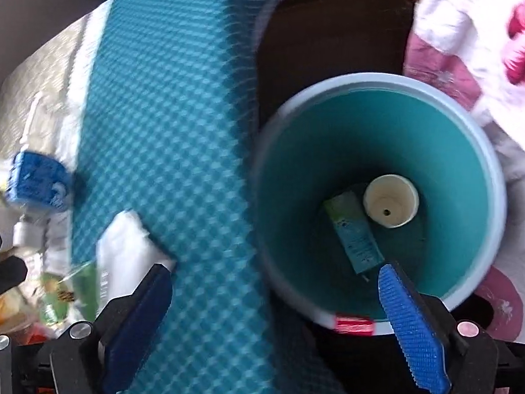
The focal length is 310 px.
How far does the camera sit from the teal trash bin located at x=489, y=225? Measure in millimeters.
216 millimeters.
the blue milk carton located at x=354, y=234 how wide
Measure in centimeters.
5.0 centimeters.
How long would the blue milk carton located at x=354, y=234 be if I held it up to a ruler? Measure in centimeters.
12.2 centimeters.
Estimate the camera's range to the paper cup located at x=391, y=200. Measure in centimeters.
40.6 centimeters.
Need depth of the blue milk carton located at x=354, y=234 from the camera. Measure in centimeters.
45.1 centimeters.
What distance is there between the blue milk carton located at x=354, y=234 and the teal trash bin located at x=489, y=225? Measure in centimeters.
24.6 centimeters.
